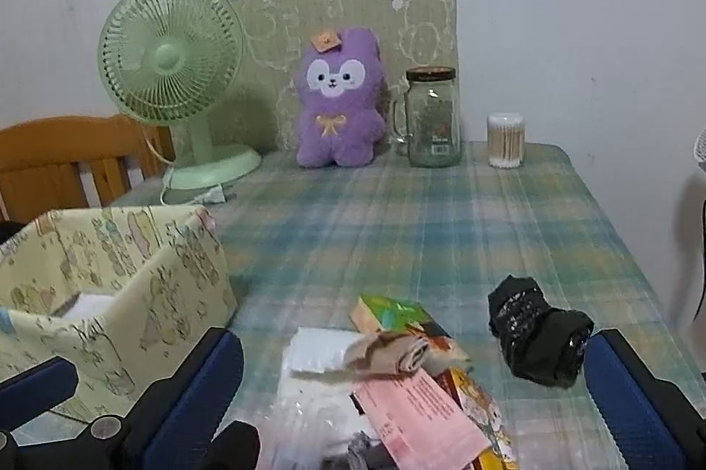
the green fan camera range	514 mm
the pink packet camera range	186 mm
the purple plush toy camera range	650 mm
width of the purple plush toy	121 mm
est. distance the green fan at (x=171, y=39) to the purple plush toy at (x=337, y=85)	258 mm
